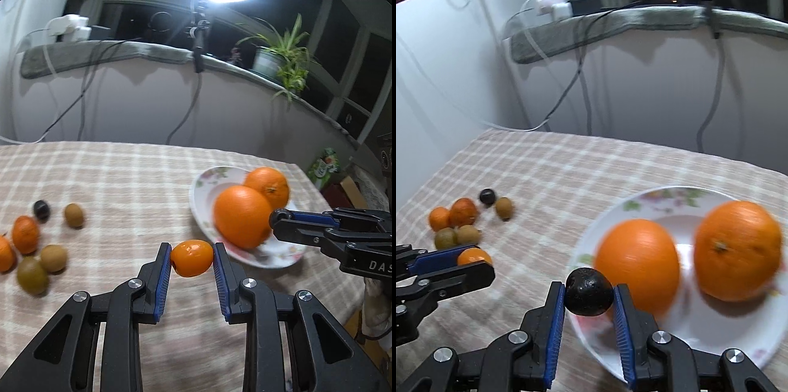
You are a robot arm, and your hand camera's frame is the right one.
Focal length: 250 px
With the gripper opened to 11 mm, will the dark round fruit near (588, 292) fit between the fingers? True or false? false
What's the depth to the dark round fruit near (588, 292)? The depth is 11.0 cm.
